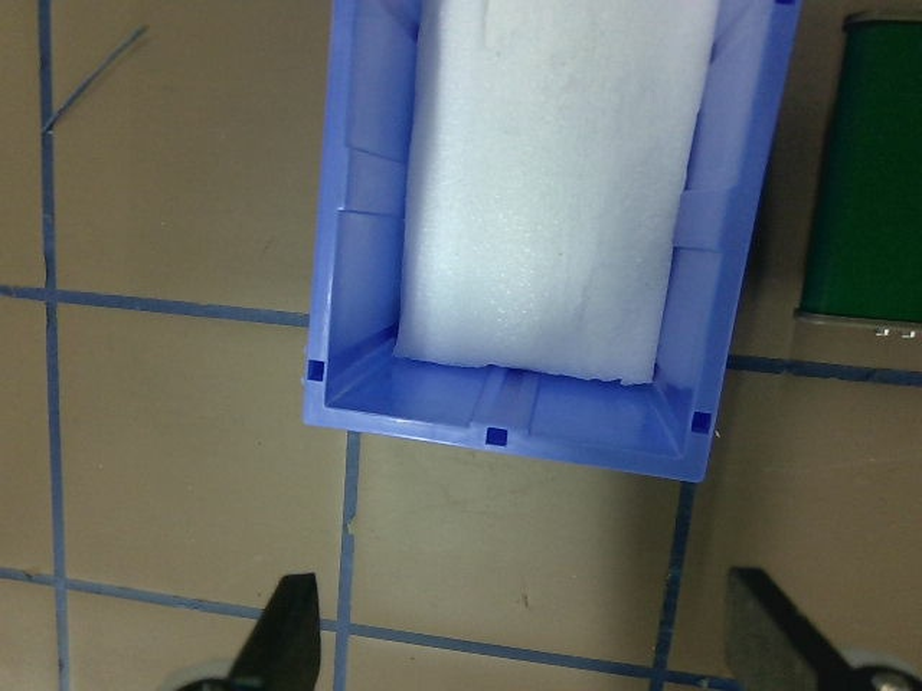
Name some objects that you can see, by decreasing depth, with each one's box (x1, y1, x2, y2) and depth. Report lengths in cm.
1. white foam sheet: [395, 0, 717, 384], 40.3 cm
2. blue plastic bin: [304, 0, 800, 481], 37.4 cm
3. green metal can: [798, 12, 922, 330], 35.4 cm

